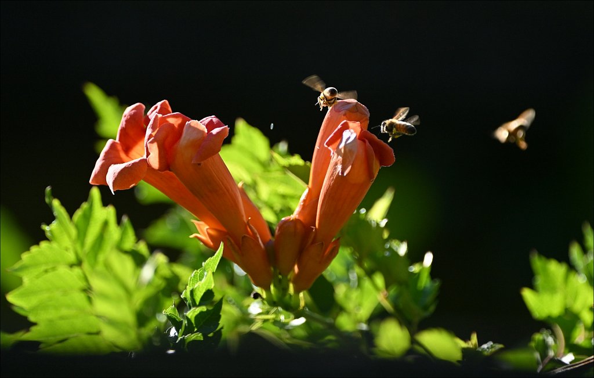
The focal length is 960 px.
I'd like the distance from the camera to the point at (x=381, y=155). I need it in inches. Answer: 12 in.
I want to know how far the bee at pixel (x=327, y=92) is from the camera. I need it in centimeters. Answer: 34 cm.
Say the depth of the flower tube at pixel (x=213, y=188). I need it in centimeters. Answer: 32 cm.
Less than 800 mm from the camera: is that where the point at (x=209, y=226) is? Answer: Yes.
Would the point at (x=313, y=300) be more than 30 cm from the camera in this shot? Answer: Yes.
